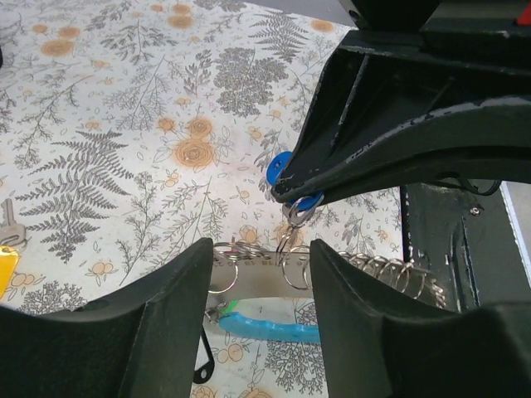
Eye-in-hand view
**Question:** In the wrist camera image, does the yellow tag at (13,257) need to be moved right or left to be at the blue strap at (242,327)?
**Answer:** right

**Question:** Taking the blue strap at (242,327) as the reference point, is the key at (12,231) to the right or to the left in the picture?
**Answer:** left

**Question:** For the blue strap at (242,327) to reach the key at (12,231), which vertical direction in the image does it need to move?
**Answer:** up

